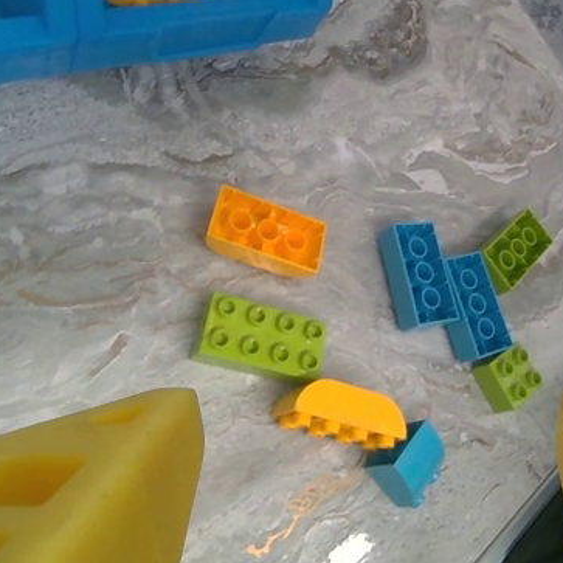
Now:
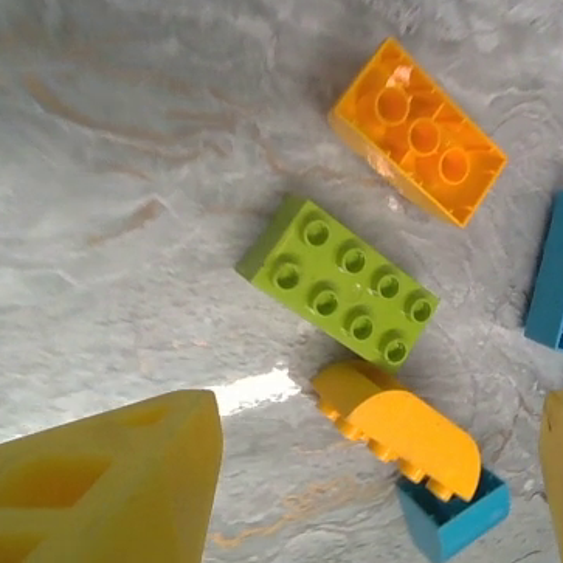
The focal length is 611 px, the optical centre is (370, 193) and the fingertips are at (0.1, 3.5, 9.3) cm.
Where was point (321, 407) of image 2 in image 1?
[283, 425]
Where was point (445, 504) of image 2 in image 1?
[393, 449]
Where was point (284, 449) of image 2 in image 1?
[273, 467]
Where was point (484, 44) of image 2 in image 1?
[287, 170]
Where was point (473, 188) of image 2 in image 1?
[314, 248]
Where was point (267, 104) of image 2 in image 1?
[169, 253]
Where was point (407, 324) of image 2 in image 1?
[310, 343]
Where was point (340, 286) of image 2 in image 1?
[256, 333]
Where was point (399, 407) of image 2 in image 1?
[325, 389]
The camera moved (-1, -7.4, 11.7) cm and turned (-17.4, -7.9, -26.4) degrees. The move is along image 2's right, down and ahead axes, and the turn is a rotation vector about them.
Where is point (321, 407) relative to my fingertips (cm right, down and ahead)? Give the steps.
Same point in image 1: (283, 425)
Lens distortion: small
Without the rotation = (283, 425) rotated by (17.4, 7.9, 26.4) degrees = (321, 194)
Parallax in y = 194 - 407 = -213 px
Pixels from centre = 194 - 193 = 1 px
Depth = (focal length · move down - pixels from centre · move ahead) / parallax = (611 · (-7.4) - 1 · 11.7) / (-213) = (-4521.4 - 11.7) / (-213) = -4533.1 / (-213) = 21.3 cm
Right of the camera = (x - centre x) · depth / focal length = (321 - 370) · 21.3 / 611 = -1.7 cm
Down from the camera = (y - centre y) · depth / focal length = (407 - 193) · 21.3 / 611 = 7.5 cm
From the fingertips = (right, down, depth) - fingertips = (-1.7, 7.5, 21.3) - (0.1, 3.5, 9.3) = (-1.8, 4.0, 12.0) cm
Between the fingers? no
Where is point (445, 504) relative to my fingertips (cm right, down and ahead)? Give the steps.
Same point in image 1: (393, 449)
Lens distortion: small
Without the rotation = (393, 449) rotated by (17.4, 7.9, 26.4) degrees = (403, 260)
Parallax in y = 260 - 504 = -244 px
Pixels from centre = 260 - 193 = 67 px
Depth = (focal length · move down - pixels from centre · move ahead) / parallax = (611 · (-7.4) - 67 · 11.7) / (-244) = (-4521.4 - 783.9) / (-244) = -5305.3 / (-244) = 21.7 cm
Right of the camera ≈ 2.7 cm
Down from the camera ≈ 11.2 cm
From the fingertips = (right, down, depth) - fingertips = (2.7, 11.2, 21.7) - (0.1, 3.5, 9.3) = (2.6, 7.7, 12.4) cm
Between the fingers? no
